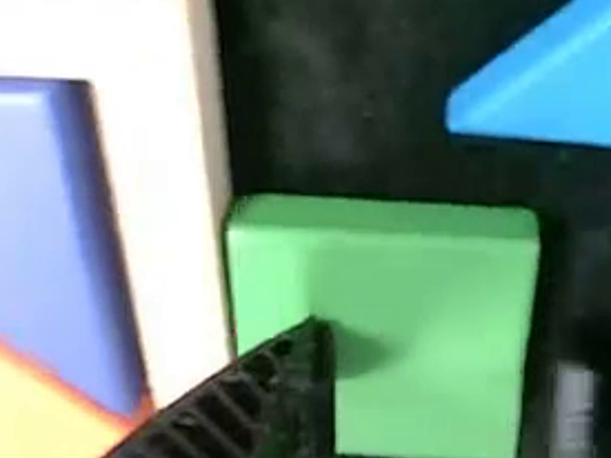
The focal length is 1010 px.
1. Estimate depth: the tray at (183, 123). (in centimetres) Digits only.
10.7
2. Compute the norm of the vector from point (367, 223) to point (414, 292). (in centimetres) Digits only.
1.0
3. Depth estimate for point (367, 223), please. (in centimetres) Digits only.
11.5
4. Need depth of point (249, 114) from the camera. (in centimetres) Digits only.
11.3
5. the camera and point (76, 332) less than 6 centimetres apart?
Nope.
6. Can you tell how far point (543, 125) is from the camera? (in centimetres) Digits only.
10.2
